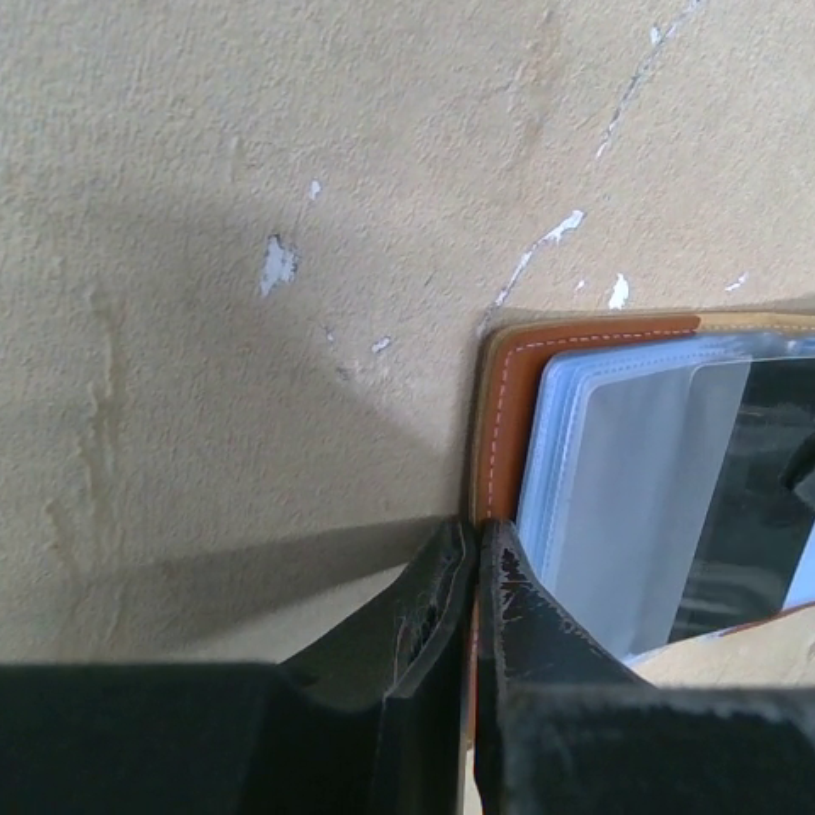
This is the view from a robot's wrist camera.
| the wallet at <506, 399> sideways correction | right by 0.2 inches |
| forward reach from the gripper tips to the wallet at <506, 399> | 0.6 inches |
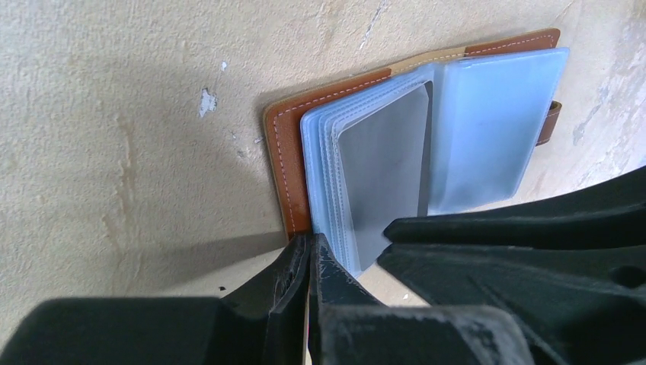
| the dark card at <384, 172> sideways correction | right by 1.3 inches |
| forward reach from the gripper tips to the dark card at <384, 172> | 1.0 inches |
